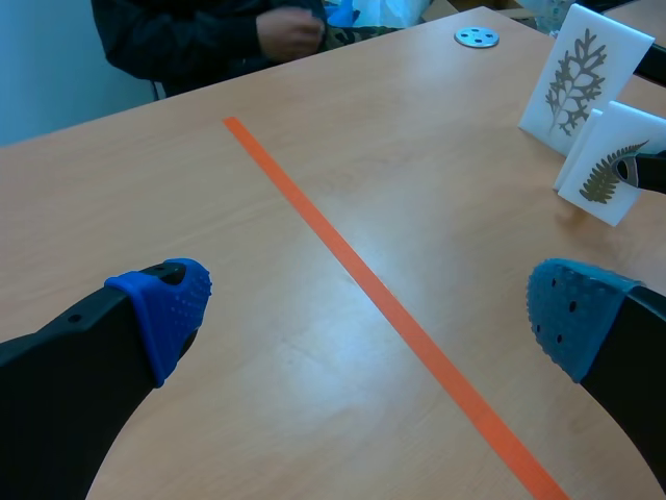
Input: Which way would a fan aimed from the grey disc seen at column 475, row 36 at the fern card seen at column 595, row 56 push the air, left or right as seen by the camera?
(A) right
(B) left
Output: A
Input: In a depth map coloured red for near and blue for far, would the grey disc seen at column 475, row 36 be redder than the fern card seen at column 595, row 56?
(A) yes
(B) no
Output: B
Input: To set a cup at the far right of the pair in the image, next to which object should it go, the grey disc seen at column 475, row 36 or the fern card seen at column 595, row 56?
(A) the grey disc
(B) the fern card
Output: B
